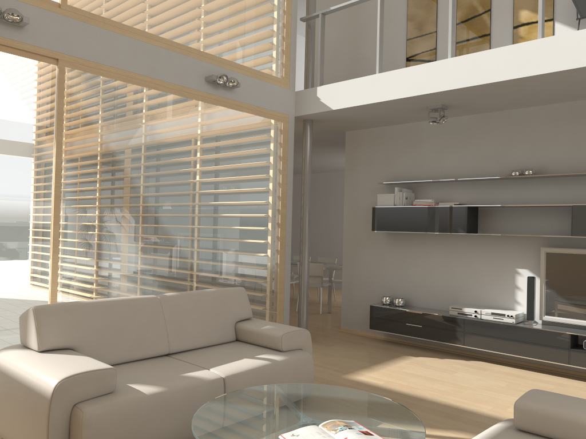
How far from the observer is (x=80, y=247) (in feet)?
13.6

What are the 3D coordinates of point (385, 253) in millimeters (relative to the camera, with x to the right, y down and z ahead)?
(1176, 431, 6418)

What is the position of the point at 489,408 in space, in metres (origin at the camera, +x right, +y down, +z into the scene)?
(1.53, 1.48, 3.96)

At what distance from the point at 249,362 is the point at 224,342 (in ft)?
1.81

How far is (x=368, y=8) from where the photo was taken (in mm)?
6716

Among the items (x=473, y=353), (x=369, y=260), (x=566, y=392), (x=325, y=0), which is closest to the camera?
(x=566, y=392)

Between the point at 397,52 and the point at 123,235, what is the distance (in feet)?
13.4

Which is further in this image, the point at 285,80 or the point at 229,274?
the point at 285,80

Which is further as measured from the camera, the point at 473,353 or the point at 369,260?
the point at 369,260

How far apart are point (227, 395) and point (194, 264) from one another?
2.16 m

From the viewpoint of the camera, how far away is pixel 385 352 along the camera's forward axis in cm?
567

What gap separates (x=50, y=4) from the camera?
3960 mm

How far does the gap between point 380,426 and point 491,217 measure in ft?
11.8

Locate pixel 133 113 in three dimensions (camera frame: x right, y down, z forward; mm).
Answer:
(-1408, -935, 4468)

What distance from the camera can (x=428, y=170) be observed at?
19.9ft

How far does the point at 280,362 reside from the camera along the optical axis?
11.9ft

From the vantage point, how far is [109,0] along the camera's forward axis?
4.30m

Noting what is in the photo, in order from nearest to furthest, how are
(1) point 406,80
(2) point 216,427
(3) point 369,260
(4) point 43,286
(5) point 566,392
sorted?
1. (2) point 216,427
2. (4) point 43,286
3. (5) point 566,392
4. (1) point 406,80
5. (3) point 369,260

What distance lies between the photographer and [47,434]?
2558mm

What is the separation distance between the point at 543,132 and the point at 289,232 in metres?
2.93

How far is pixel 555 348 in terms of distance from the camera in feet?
15.8

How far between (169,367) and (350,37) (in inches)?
205
